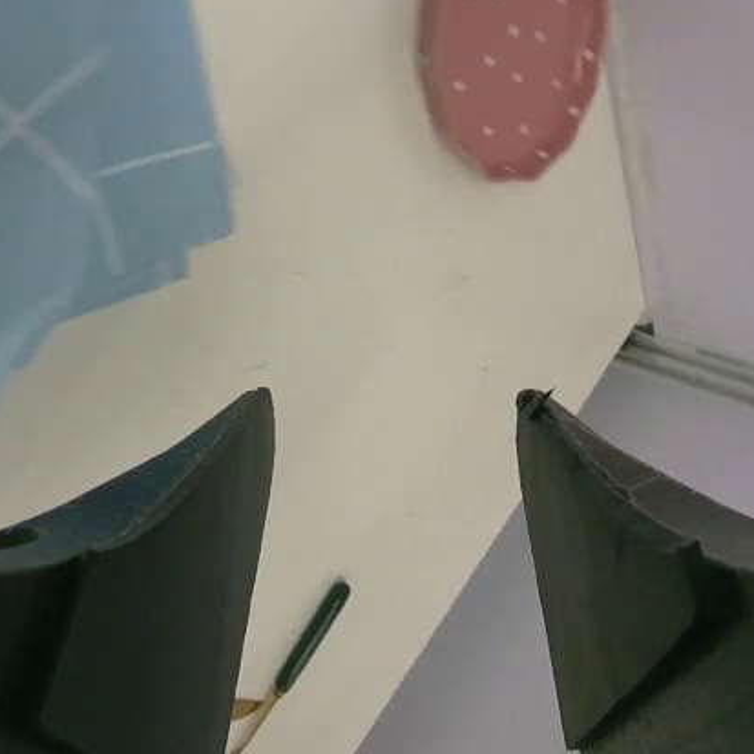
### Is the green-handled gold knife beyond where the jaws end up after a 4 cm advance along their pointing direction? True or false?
true

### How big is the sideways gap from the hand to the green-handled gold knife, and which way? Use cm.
About 4.5 cm left, I think.

